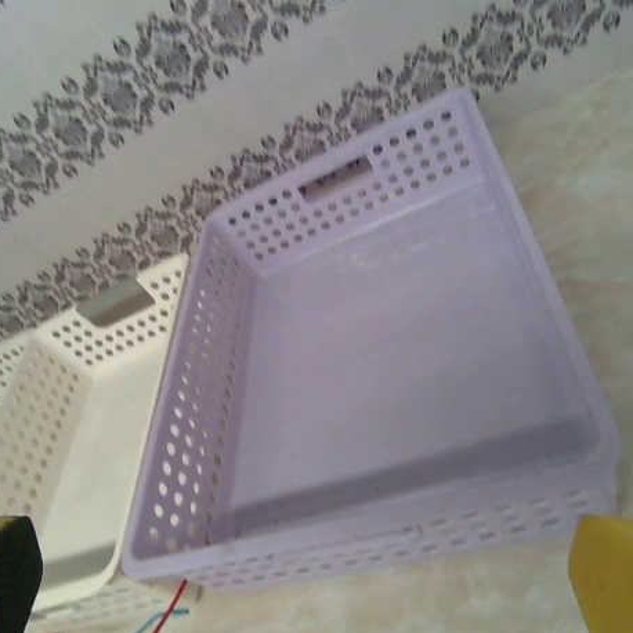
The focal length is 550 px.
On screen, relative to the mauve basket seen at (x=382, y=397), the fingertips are lower.
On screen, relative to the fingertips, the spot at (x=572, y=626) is lower.
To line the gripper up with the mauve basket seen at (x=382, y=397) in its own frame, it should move 2.2 inches to the right and 5.1 inches down.
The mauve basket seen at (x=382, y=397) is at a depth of 14.8 inches.
